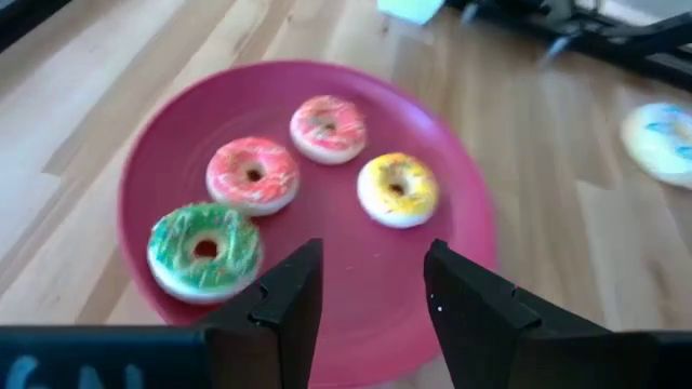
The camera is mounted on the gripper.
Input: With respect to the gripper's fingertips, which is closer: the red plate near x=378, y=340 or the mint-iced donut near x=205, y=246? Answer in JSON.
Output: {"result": "red plate"}
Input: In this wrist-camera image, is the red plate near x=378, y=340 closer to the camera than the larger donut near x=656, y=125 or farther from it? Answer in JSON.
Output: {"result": "closer"}
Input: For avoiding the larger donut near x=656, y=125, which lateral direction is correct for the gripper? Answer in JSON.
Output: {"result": "left"}
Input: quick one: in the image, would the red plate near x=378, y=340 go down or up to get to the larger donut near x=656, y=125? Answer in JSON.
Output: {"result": "up"}
